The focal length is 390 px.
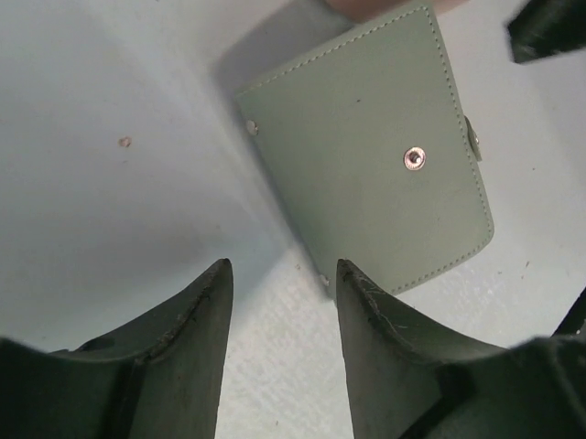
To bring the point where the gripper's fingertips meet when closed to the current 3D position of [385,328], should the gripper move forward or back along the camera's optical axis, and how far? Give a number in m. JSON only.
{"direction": "back", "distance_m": 0.067}

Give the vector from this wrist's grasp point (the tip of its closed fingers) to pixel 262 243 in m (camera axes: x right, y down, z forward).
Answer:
(-0.010, -0.008, 0.018)

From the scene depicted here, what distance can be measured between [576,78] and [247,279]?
25.1 centimetres

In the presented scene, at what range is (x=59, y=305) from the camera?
0.136 metres

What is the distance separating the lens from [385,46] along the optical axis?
14.5 cm

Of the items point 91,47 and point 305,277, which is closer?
point 91,47

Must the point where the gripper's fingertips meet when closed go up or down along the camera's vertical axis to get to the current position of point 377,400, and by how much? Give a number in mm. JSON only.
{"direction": "down", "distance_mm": 18}

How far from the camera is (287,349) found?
0.175 metres

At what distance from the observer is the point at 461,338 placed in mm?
76

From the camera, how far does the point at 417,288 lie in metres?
0.206

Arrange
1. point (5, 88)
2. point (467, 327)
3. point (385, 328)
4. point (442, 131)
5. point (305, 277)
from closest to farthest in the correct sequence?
point (385, 328)
point (5, 88)
point (442, 131)
point (305, 277)
point (467, 327)

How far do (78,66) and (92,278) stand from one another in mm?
75

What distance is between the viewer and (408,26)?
14.4cm

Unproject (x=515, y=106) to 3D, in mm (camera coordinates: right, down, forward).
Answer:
(132, -67, 233)

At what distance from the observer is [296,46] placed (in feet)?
0.559

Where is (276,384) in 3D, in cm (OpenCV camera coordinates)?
(-0.7, 7.3, 17.4)

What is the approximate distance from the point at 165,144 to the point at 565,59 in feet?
0.838

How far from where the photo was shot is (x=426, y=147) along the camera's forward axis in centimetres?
15.6

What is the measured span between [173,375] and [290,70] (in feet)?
0.367

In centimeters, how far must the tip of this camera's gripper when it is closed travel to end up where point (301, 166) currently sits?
4.0

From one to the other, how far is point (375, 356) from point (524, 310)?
0.685 feet

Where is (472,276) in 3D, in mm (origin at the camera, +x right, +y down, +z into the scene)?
(102, 32, 223)

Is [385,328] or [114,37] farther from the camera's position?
[114,37]

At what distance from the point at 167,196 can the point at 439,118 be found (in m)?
0.110

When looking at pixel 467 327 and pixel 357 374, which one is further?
pixel 467 327

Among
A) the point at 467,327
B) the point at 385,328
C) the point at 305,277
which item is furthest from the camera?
the point at 467,327

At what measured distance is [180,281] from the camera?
0.153 m
